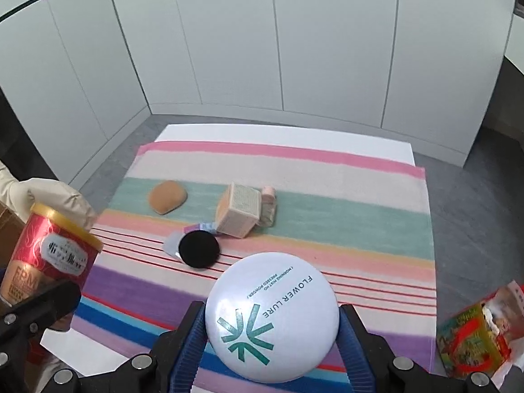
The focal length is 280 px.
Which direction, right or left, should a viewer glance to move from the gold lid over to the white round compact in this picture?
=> Right.
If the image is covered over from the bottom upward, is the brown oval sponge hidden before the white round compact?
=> No.
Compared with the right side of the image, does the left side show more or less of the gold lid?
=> More.
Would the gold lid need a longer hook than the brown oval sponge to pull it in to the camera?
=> No.
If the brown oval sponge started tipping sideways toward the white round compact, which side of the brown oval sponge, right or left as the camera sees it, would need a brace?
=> Right.
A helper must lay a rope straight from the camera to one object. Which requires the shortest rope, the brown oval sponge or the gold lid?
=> The gold lid.
